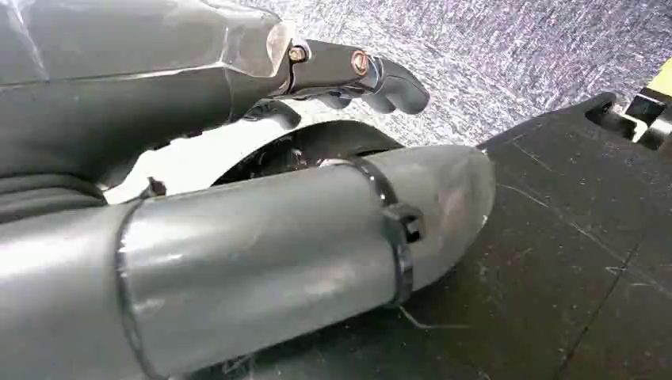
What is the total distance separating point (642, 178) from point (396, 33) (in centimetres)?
82.8

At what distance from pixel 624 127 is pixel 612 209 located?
0.130 m

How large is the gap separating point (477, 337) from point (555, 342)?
15mm

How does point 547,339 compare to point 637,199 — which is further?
point 637,199

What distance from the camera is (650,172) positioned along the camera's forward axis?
11.2cm

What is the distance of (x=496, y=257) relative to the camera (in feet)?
0.247

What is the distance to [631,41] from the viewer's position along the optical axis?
539 millimetres

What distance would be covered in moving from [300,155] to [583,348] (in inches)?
3.10

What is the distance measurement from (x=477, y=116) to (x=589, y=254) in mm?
697

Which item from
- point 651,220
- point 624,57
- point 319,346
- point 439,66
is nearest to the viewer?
point 319,346

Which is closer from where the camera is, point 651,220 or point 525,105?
point 651,220

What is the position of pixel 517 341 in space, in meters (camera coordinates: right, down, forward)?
(0.032, 0.028, 0.062)

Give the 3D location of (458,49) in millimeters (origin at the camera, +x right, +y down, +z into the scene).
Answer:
(254, -311, 735)

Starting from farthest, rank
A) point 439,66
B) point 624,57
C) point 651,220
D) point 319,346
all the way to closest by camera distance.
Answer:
point 439,66, point 624,57, point 651,220, point 319,346

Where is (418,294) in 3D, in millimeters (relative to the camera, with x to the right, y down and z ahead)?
(15, 21, 68)

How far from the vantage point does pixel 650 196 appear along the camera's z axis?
0.327ft

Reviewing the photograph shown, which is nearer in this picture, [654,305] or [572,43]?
[654,305]

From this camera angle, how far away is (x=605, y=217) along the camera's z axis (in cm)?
9.0

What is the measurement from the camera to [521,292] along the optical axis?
69mm

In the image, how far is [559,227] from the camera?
84 millimetres

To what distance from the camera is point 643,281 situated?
0.074 m

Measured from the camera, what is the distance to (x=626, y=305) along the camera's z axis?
0.069 meters
